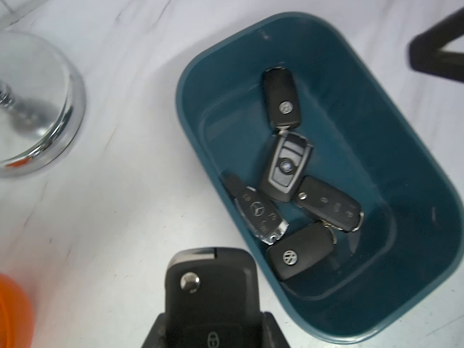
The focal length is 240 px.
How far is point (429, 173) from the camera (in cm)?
19.6
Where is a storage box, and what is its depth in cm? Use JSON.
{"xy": [398, 158], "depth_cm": 21.5}
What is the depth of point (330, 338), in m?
0.162
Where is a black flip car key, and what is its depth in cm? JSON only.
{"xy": [210, 295], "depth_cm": 7.6}
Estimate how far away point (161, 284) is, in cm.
22.7
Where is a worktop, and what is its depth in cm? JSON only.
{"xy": [120, 176], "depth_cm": 24.5}
